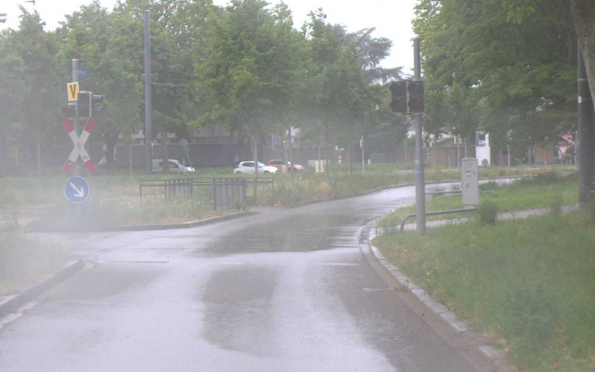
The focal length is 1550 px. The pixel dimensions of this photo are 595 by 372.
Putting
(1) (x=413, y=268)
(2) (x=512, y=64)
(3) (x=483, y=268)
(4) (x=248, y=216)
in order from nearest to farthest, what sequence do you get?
1. (3) (x=483, y=268)
2. (1) (x=413, y=268)
3. (4) (x=248, y=216)
4. (2) (x=512, y=64)

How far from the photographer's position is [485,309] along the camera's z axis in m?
14.9

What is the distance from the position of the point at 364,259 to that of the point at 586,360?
13.7 m

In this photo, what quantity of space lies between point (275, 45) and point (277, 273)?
32142 mm

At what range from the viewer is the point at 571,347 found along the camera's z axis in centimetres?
1194

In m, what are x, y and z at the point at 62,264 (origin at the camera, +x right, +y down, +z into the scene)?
(-3.09, 1.03, 20.30)

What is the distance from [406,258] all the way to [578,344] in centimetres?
1190

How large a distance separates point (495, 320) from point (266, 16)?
131 ft

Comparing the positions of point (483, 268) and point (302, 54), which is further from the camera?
point (302, 54)

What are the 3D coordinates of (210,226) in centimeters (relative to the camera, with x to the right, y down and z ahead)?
(-209, 96, 3711)

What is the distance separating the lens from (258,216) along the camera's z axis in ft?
140

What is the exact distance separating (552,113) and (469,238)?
30.2m

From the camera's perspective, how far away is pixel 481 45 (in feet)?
194

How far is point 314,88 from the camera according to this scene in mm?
52990

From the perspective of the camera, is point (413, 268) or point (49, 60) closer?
point (413, 268)

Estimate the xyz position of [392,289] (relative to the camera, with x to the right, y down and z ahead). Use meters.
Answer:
(1.18, 1.27, 19.25)

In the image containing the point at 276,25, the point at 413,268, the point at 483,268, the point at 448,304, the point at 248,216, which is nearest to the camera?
the point at 448,304

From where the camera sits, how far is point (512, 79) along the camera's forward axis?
55.4 metres

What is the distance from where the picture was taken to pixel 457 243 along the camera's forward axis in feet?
79.9

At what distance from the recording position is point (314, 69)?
5445 centimetres

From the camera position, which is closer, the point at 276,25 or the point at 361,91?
the point at 276,25

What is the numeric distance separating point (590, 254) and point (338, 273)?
3572 millimetres

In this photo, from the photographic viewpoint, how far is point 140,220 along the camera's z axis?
35.0 meters
